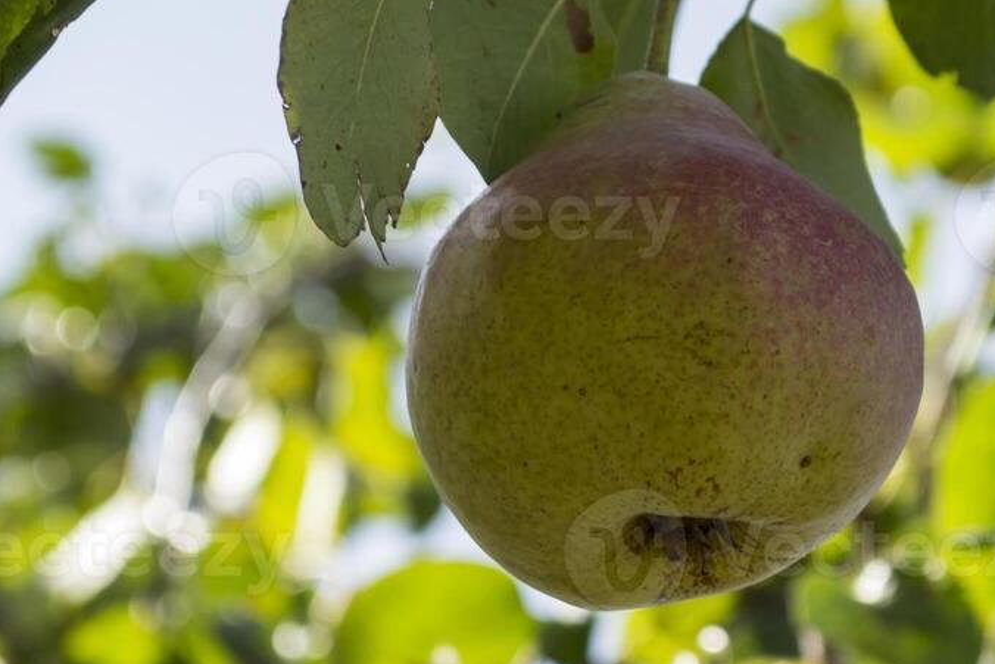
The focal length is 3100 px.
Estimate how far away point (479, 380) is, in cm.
38.3
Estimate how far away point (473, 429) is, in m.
0.384
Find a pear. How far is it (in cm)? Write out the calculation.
Location: (658, 355)
Edge pixels: (515, 576), (783, 165)
Apparent size = √((783 − 515)² + (576 − 165)²) = 491 px
Physical size ≈ 6.1 cm
Distance = focal length × physical size ÷ apparent size = 3100 × 6.1 ÷ 491 = 38.5 cm
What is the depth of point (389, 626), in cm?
69.3
